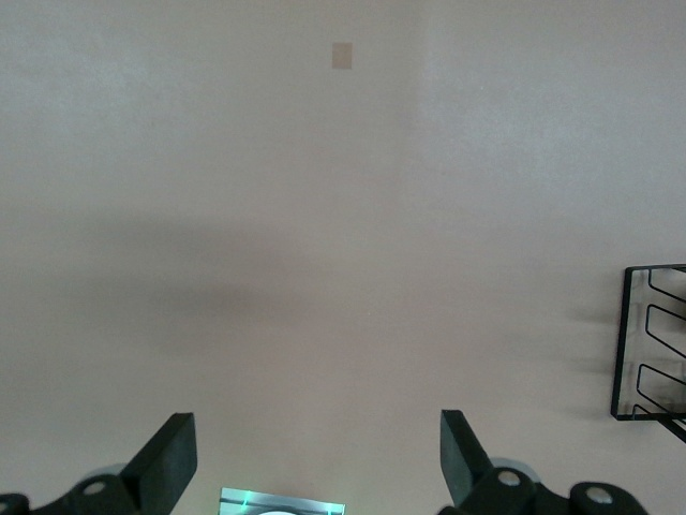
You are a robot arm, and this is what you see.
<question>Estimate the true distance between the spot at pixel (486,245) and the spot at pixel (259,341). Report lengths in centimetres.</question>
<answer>33.8</answer>
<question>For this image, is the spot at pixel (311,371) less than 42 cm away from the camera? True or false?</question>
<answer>False</answer>
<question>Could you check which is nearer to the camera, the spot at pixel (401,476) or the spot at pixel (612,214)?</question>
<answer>spot at pixel (612,214)</answer>
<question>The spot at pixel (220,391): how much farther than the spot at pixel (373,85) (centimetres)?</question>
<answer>9.2</answer>
